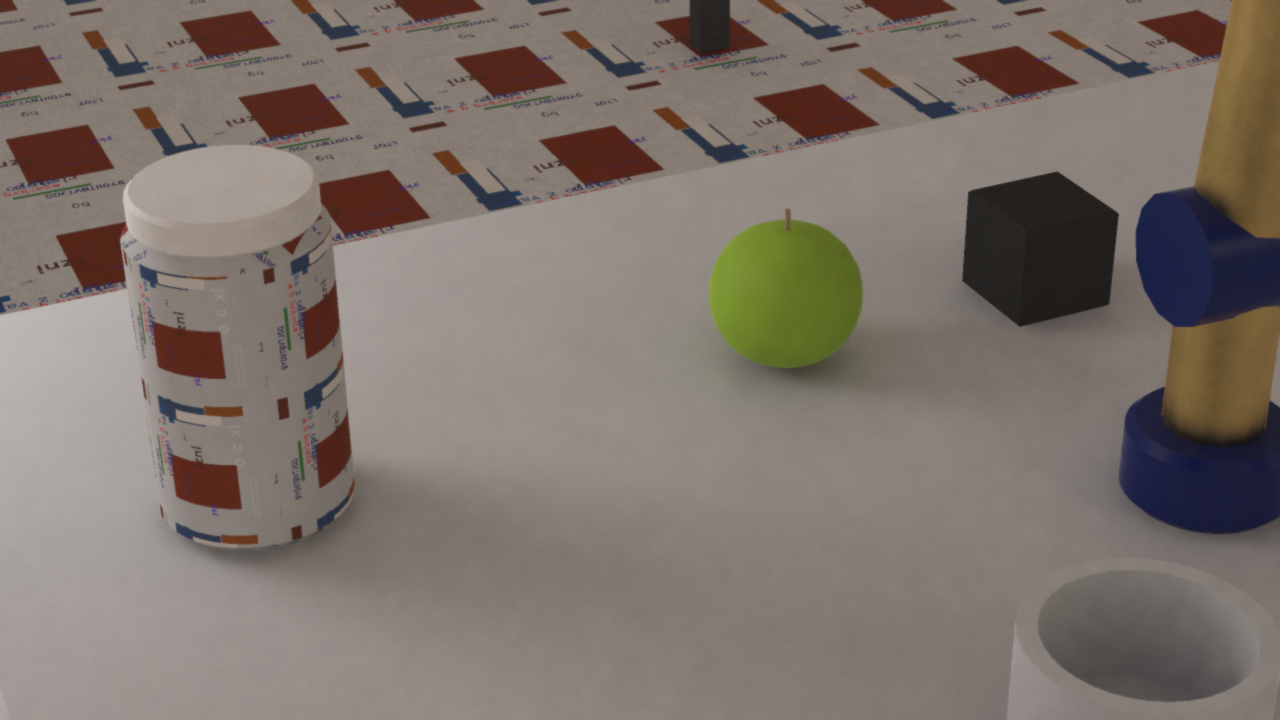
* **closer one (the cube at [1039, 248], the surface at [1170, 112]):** The cube at [1039, 248].
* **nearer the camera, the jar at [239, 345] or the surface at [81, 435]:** The jar at [239, 345].
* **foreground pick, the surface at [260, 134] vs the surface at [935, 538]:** The surface at [935, 538].
